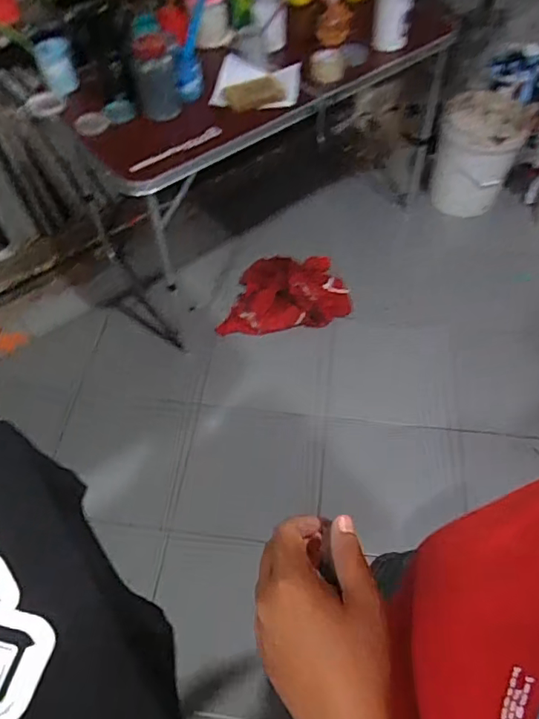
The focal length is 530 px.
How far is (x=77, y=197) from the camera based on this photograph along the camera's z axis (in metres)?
1.891

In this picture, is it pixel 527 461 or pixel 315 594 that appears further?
pixel 527 461

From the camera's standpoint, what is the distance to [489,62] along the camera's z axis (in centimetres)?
183.6

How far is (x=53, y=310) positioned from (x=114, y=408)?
507 millimetres

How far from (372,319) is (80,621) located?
5.081 ft

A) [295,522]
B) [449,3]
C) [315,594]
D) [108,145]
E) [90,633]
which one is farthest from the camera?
[449,3]

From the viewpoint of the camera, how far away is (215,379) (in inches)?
71.42

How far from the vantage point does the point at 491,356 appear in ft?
5.713

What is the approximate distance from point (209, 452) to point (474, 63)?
62.15 inches

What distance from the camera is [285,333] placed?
1.814 m

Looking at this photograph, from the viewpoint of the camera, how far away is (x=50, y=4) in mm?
1726

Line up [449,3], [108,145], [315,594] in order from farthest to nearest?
[449,3] > [108,145] > [315,594]

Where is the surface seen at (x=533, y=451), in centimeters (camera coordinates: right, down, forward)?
(79.4, 27.6, 158.9)

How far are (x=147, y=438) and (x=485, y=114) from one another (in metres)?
1.690

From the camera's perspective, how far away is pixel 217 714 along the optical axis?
1.194m

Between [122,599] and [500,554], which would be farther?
[122,599]

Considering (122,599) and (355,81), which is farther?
(355,81)

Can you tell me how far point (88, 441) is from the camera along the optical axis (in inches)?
64.50

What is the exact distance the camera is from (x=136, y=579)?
4.481ft

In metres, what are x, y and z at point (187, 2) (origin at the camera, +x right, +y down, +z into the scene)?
(-0.236, -1.025, 1.517)

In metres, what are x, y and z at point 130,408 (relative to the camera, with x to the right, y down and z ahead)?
(-0.454, 0.158, 1.721)

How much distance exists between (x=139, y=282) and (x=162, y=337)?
316 millimetres

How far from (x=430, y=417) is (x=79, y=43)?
5.819 feet
